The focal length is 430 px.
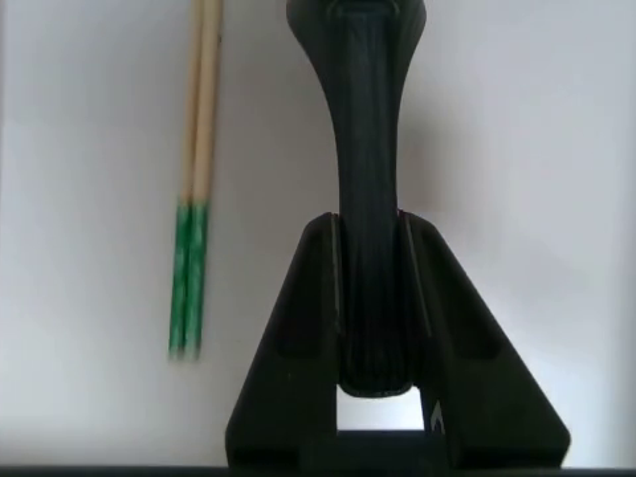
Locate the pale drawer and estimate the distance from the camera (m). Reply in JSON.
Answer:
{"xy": [578, 159], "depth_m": 0.203}

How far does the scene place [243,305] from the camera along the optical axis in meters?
0.227

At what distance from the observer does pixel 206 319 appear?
227 millimetres

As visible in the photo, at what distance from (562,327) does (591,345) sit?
0.053ft

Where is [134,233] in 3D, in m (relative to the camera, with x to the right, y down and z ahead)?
(-0.092, -0.002, 0.221)

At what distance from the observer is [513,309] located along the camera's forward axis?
0.691ft

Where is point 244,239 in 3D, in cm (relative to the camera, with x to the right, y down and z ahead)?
(-3.7, 0.0, 22.1)

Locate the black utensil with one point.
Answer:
[359,119]

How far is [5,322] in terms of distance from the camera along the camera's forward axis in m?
0.233

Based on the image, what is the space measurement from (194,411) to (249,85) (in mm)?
171

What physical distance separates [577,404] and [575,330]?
0.041 metres

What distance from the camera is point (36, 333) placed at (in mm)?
228

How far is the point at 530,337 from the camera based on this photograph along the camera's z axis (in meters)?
0.211

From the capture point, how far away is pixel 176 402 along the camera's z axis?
0.767 ft

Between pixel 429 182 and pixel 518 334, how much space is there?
8.8cm

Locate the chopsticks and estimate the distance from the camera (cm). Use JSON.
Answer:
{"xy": [194, 199], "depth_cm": 21.2}

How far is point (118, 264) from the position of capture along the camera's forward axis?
0.223 meters
